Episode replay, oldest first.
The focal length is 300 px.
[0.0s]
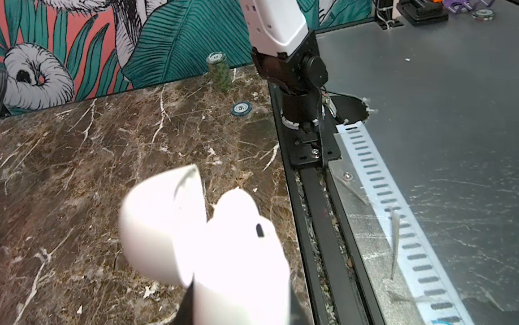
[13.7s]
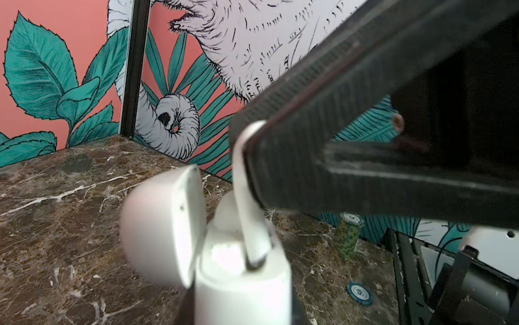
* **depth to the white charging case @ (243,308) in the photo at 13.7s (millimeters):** 60
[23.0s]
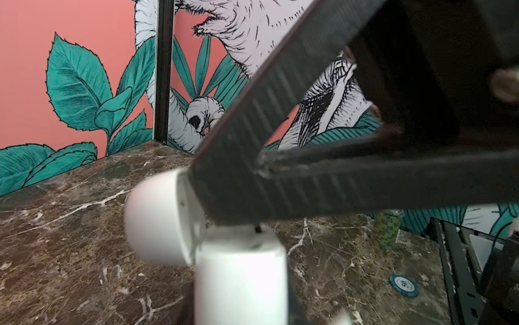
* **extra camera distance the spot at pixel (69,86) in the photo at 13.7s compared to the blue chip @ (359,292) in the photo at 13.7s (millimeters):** 151
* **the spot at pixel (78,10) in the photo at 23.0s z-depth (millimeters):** 586
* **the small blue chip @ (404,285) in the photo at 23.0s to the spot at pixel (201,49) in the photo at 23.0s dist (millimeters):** 662
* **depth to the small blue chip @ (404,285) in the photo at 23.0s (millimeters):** 494
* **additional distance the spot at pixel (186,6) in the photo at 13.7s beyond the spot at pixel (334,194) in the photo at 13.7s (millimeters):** 659
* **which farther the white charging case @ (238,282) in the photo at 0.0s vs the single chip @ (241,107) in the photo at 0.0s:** single chip
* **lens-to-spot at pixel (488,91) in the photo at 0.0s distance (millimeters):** 481
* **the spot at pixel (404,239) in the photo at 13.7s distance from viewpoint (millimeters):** 684
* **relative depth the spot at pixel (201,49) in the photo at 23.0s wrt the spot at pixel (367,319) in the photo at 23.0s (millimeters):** 364
